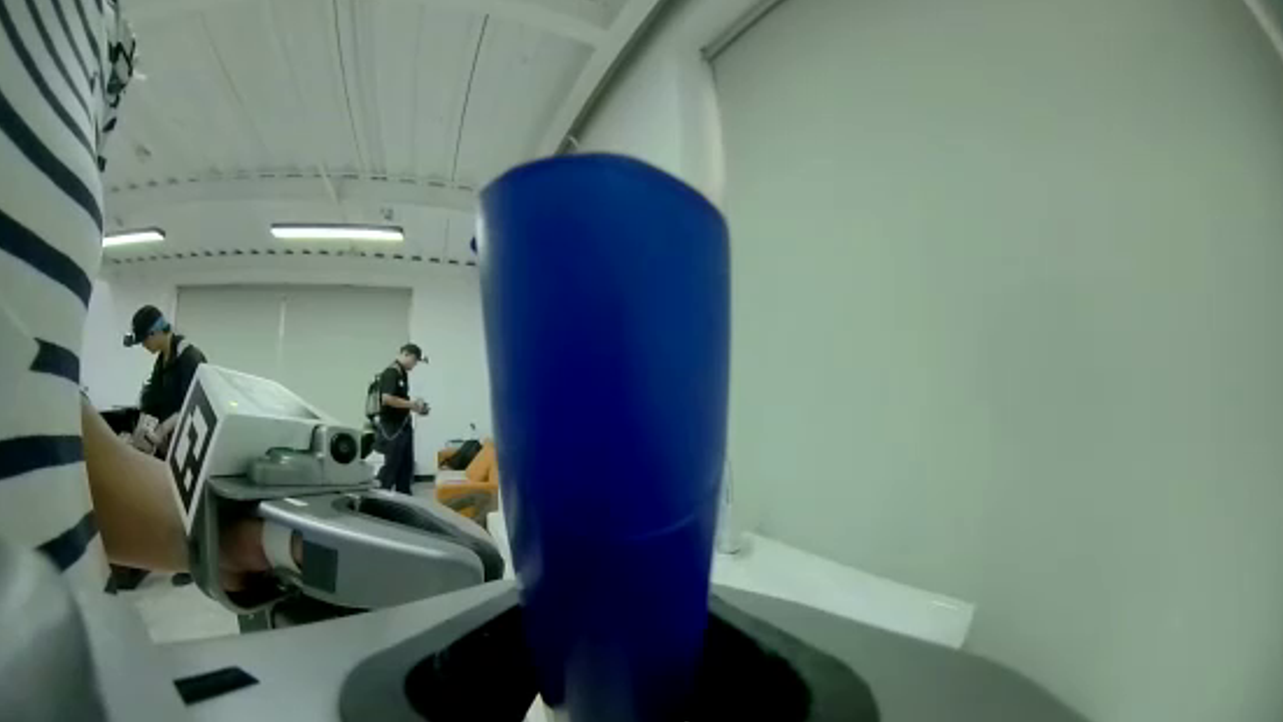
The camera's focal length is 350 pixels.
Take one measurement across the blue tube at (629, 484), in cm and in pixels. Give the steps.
Physical span ≈ 4.2 cm
Endpoints: (503, 491), (719, 480)
Apparent span = sqrt((719 - 503)^2 + (491 - 480)^2) = 216 px
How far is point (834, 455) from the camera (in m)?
0.736
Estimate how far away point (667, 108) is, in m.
1.048
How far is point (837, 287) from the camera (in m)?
0.729
